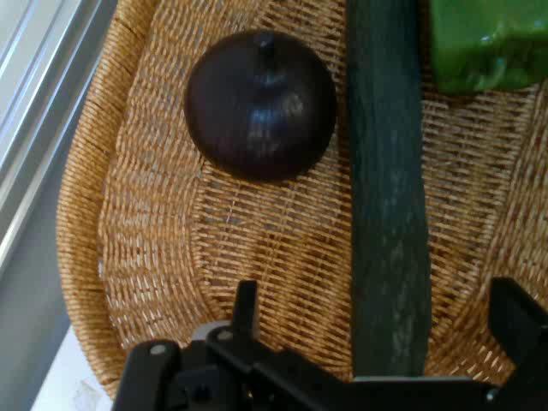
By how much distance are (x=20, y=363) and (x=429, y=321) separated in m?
0.500

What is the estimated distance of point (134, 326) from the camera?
0.954ft

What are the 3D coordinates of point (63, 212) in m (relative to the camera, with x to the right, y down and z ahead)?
(-0.111, 0.004, 0.275)

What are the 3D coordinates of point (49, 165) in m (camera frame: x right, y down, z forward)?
(-0.203, -0.036, 0.472)

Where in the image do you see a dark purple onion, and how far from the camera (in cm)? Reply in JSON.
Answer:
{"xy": [259, 104], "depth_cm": 24.9}

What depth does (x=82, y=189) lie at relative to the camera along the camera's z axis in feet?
0.924

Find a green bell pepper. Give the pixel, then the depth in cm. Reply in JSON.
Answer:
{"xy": [488, 43], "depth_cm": 23.2}

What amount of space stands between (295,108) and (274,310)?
0.402 ft

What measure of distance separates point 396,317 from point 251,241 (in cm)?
11.4

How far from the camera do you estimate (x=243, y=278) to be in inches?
12.30

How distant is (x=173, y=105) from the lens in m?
0.315

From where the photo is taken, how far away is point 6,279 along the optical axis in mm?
496

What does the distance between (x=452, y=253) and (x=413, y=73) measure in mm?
98

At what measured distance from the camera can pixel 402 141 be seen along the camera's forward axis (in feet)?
0.827

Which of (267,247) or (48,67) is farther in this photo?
(48,67)

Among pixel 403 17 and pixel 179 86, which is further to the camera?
pixel 179 86

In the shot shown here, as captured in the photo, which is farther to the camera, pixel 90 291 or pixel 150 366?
pixel 90 291

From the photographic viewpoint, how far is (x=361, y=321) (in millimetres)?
235

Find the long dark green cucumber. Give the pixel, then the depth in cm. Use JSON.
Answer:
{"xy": [388, 214], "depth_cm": 24.1}

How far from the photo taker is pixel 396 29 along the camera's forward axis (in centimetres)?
26.3
